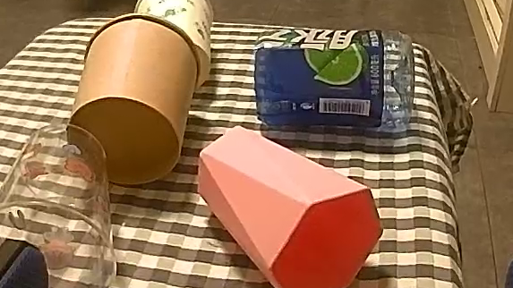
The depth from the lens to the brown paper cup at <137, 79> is 334 mm.
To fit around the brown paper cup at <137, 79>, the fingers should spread 72 mm.
